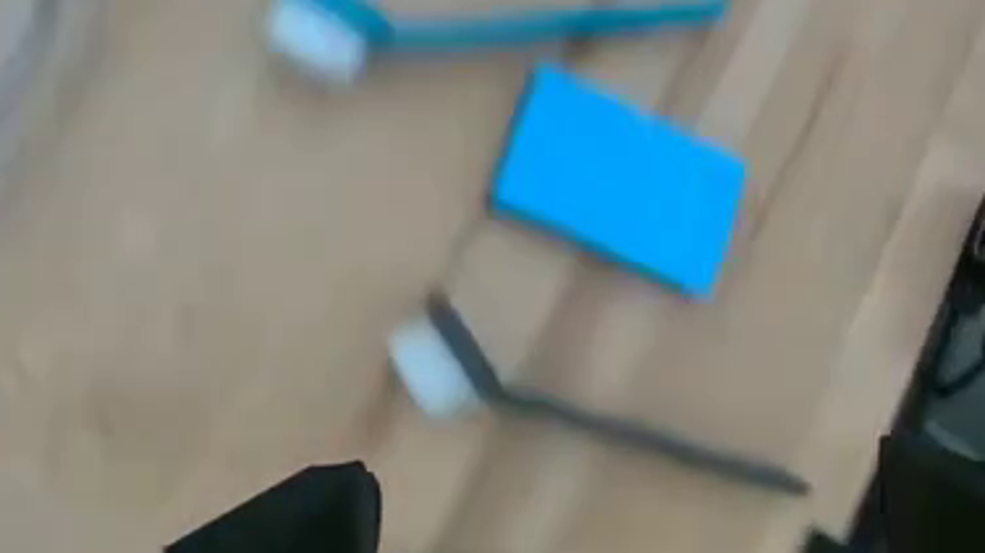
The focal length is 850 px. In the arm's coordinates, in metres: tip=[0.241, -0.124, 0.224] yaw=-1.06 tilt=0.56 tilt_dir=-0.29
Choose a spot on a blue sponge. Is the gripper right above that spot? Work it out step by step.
Blue sponge: at (614, 179)
Spot straight below the gripper: (318, 394)
Error right in the picture ≈ 0.116 m
Error up in the picture ≈ 0.087 m
Picture right, in the arm's axes = (cos(yaw), sin(yaw)) = (cos(-1.06), sin(-1.06)) = (0.489, -0.872)
Picture up, in the arm's axes = (-sin(yaw), cos(yaw)) = (0.872, 0.489)
Move = error right * picture right + error up * picture up = 0.116 * (0.489, -0.872) + 0.087 * (0.872, 0.489) = (0.133, -0.059) m
Goal = tip + move = (0.241, -0.124) + (0.133, -0.059) = (0.374, -0.183) m
Length of the move = sqrt(0.133^2 + (-0.059)^2) = 0.145 m
Lined up (within 0.02 m)? 0.145 >= 0.02, so no
